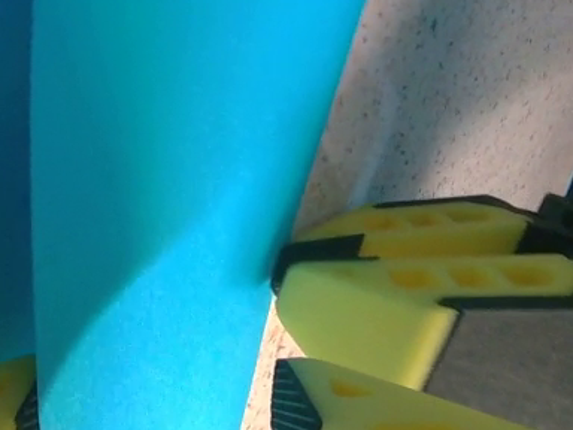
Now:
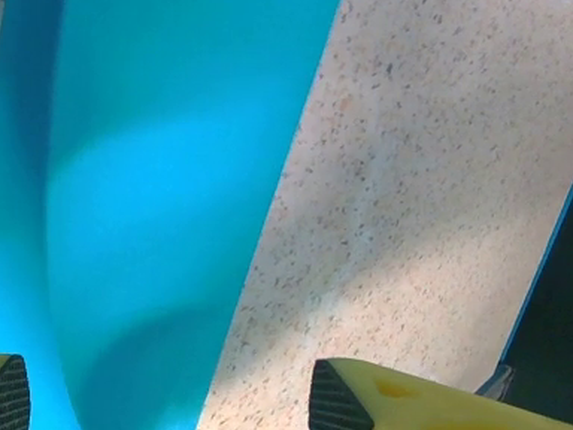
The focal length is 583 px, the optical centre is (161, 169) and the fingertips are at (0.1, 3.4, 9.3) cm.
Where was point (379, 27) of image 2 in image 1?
out of view
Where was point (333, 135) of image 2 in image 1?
[376, 104]
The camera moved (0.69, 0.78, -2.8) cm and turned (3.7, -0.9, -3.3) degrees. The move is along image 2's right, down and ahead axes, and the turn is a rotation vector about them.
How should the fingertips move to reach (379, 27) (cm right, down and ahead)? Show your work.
Same point in image 1: out of view, so can't triangulate
Estimated depth ~ 18.8 cm
Right of the camera = (x - centre x) * depth / focal length = (379 - 161) * 18.8 / 583 = 7.0 cm
Down from the camera = (y - centre y) * depth / focal length = (27 - 169) * 18.8 / 583 = -4.6 cm
From the fingertips = (right, down, depth) - fingertips = (7.0, -4.6, 18.8) - (0.1, 3.4, 9.3) = (6.9, -8.0, 9.5) cm
Would the fingertips close on that exact spot? no
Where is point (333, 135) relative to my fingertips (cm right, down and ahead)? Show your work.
Same point in image 1: (376, 104)
Lens distortion: small
Corrected for the turn = (376, 104) rotated by (-3.7, 0.9, 3.3) degrees = (388, 154)
Disparity in x = 388 - 333 = 55 px
Pixels from centre = 388 - 161 = 227 px
Depth = (focal length * move right - pixels from centre * move ahead) / disparity = (583 * 0.69 - 227 * (-2.8)) / 55 = (402.27 - (-635.6)) / 55 = 1037.87 / 55 = 18.9 cm
Right of the camera = (x - centre x) * depth / focal length = (333 - 161) * 18.9 / 583 = 5.6 cm
Down from the camera = (y - centre y) * depth / focal length = (135 - 169) * 18.9 / 583 = -1.1 cm
From the fingertips = (right, down, depth) - fingertips = (5.6, -1.1, 18.9) - (0.1, 3.4, 9.3) = (5.5, -4.5, 9.6) cm
Would the fingertips close on that exact spot? no
